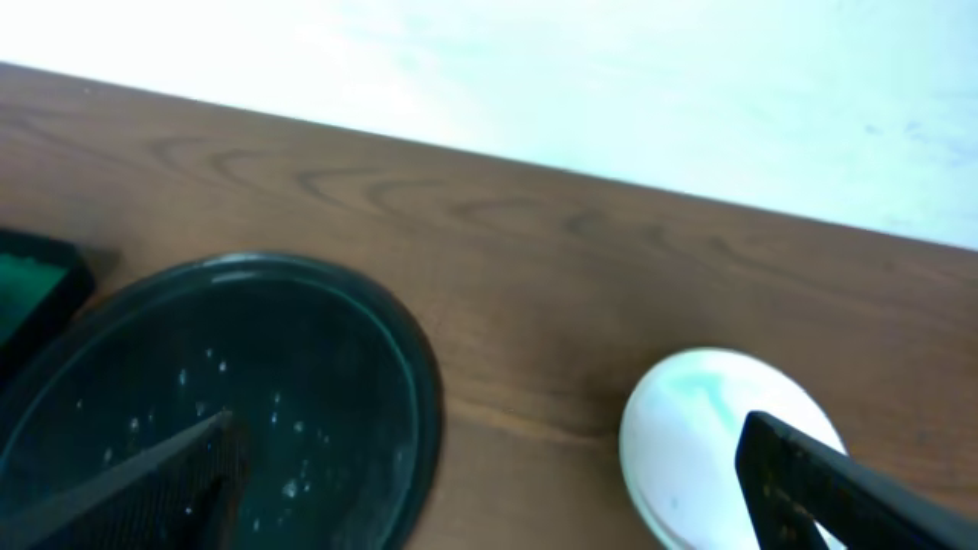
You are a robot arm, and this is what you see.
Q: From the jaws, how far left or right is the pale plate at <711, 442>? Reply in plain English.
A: For the pale plate at <711, 442>: 0.19 m right.
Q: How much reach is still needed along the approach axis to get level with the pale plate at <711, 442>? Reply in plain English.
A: Approximately 0.25 m.
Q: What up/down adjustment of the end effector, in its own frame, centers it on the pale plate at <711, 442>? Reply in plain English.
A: Go 0.24 m down.
